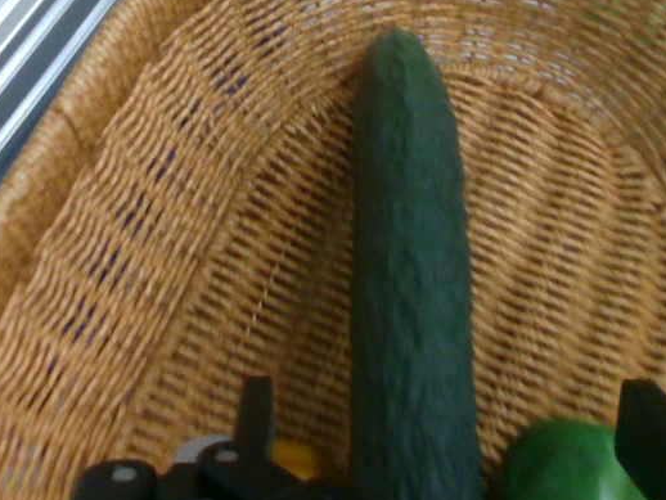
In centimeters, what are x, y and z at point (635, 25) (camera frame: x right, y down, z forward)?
(11.0, -8.2, 29.1)

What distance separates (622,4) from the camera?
0.290 m

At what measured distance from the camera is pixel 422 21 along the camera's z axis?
302 millimetres

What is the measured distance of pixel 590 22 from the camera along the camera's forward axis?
295mm

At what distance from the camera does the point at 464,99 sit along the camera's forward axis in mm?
300

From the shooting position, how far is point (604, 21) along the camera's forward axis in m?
0.294

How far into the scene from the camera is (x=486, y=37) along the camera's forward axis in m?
0.305

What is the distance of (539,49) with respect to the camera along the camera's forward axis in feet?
0.995

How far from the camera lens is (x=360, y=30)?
298mm

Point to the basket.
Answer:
(131, 300)
